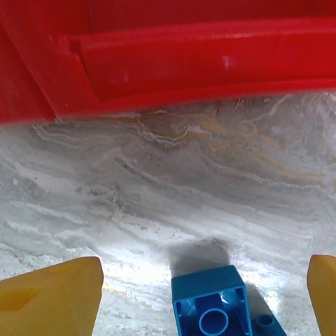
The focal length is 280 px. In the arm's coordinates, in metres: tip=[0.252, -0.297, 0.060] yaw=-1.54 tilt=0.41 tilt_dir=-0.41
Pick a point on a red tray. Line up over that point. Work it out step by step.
Red tray: at (218, 49)
Going straight down, the gripper lands at: (188, 232)
Gap right in the image ≈ 0.004 m
Gap up in the image ≈ 0.072 m
Image right, in the arm's axes = (cos(yaw), sin(yaw)) = (cos(-1.54), sin(-1.54)) = (0.031, -1.000)
Image up, in the arm's axes = (-sin(yaw), cos(yaw)) = (1.000, 0.031)
Move = gap right × image right + gap up × image up = 0.004 × (0.031, -1.000) + 0.072 × (1.000, 0.031) = (0.072, -0.002) m
New position = tip + move = (0.252, -0.297) + (0.072, -0.002) = (0.324, -0.299) m
Distance to move = √(0.072² + (-0.002)²) = 0.072 m
Lined up already (within 0.02 m)? 0.072 ≥ 0.02, so no
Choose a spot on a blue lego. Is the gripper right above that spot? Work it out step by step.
Blue lego: at (209, 311)
Going straight down, the gripper lands at: (188, 232)
Gap right in the image ≈ 0.007 m
Gap up in the image ≈ -0.032 m
Image right, in the arm's axes = (cos(yaw), sin(yaw)) = (cos(-1.54), sin(-1.54)) = (0.031, -1.000)
Image up, in the arm's axes = (-sin(yaw), cos(yaw)) = (1.000, 0.031)
Move = gap right × image right + gap up × image up = 0.007 × (0.031, -1.000) + (-0.032) × (1.000, 0.031) = (-0.032, -0.008) m
New position = tip + move = (0.252, -0.297) + (-0.032, -0.008) = (0.220, -0.305) m
Distance to move = √((-0.032)² + (-0.008)²) = 0.033 m
Lined up (within 0.02 m)? 0.033 ≥ 0.02, so no
